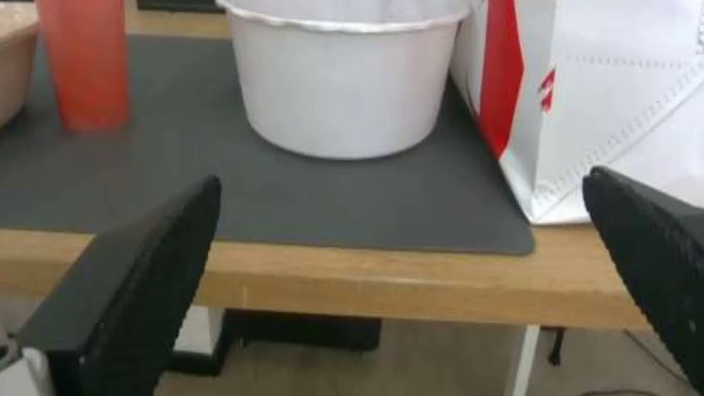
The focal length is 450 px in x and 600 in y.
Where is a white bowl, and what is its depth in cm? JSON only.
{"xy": [343, 53], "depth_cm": 33.5}
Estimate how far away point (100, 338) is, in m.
0.071
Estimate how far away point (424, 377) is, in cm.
126.8
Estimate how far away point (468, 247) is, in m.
0.293
